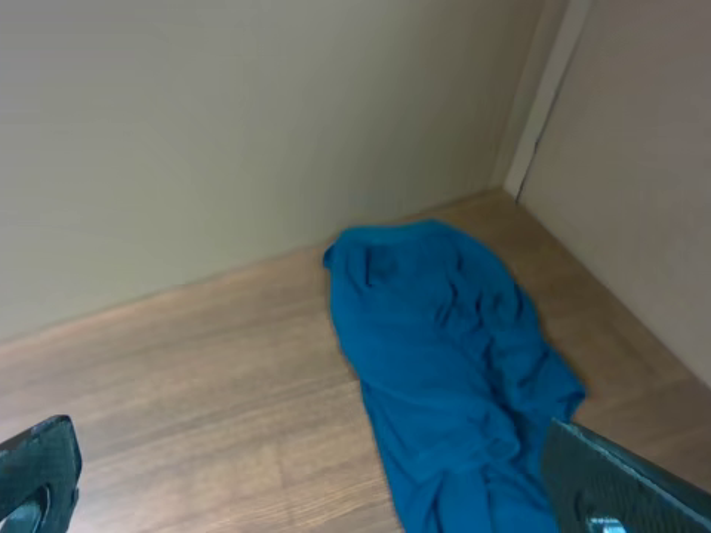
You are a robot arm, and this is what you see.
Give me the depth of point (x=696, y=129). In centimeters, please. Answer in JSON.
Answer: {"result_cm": 51.8}
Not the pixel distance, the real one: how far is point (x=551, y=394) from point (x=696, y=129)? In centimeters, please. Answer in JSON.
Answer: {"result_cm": 31.4}
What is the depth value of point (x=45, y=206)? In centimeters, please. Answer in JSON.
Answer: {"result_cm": 53.5}
